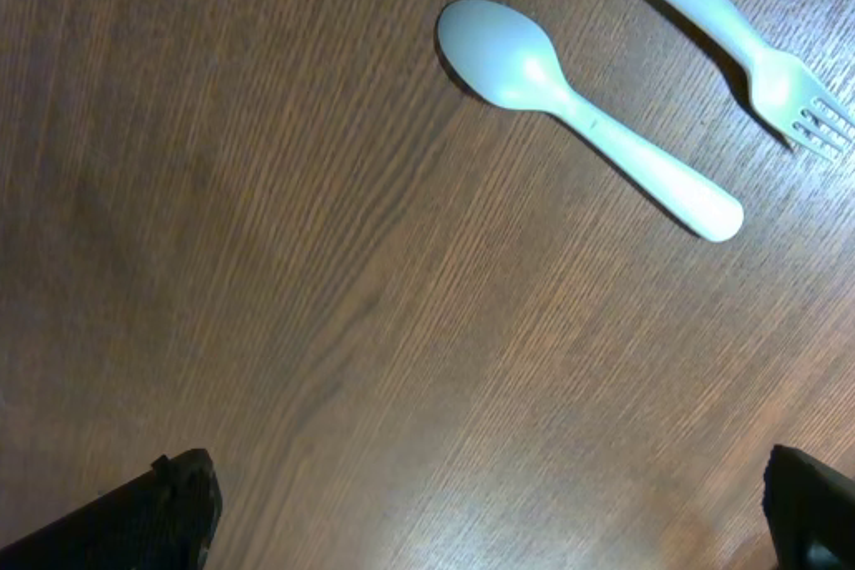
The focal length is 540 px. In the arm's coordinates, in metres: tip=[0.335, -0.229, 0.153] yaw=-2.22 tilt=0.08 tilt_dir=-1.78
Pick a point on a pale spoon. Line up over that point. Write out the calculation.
Pale spoon: pixel (583, 108)
Where the gripper would land: (453, 222)
Gap right in the image ≈ 0.055 m
Gap up in the image ≈ 0.050 m
Image right, in the arm's axes = (cos(yaw), sin(yaw)) = (cos(-2.22), sin(-2.22)) = (-0.605, -0.797)
Image up, in the arm's axes = (-sin(yaw), cos(yaw)) = (0.797, -0.605)
Move = gap right * image right + gap up * image up = 0.055 * (-0.605, -0.797) + 0.050 * (0.797, -0.605) = (0.007, -0.074) m
Goal = tip + move = (0.335, -0.229) + (0.007, -0.074) = (0.342, -0.303) m
Distance to move = sqrt(0.007^2 + (-0.074)^2) = 0.074 m
Lined up already (within 0.02 m)? 0.074 >= 0.02, so no
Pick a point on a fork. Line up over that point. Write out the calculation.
Fork: pixel (776, 60)
Where the gripper would land: (453, 222)
Gap right in the image ≈ 0.132 m
Gap up in the image ≈ 0.069 m
Image right, in the arm's axes = (cos(yaw), sin(yaw)) = (cos(-2.22), sin(-2.22)) = (-0.605, -0.797)
Image up, in the arm's axes = (-sin(yaw), cos(yaw)) = (0.797, -0.605)
Move = gap right * image right + gap up * image up = 0.132 * (-0.605, -0.797) + 0.069 * (0.797, -0.605) = (-0.025, -0.147) m
Goal = tip + move = (0.335, -0.229) + (-0.025, -0.147) = (0.310, -0.376) m
Distance to move = sqrt((-0.025)^2 + (-0.147)^2) = 0.149 m
Lined up already (within 0.02 m)? 0.149 >= 0.02, so no
